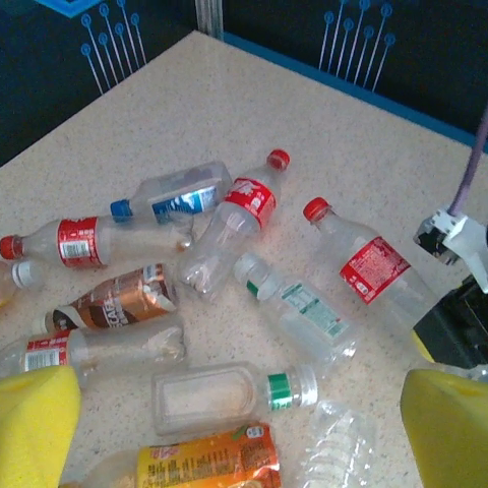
1. If the aim is to nudge the blue-capped bottle at [195, 190] so it ends up nearer the red cap at [312, 210], should the gripper contact the blue-capped bottle at [195, 190] on its right or left side from the camera's perspective?
Left
2. After a 180-degree roll of the camera about its lens axis, is the blue-capped bottle at [195, 190] pictured to the right or left of the red cap at [312, 210]?
Right
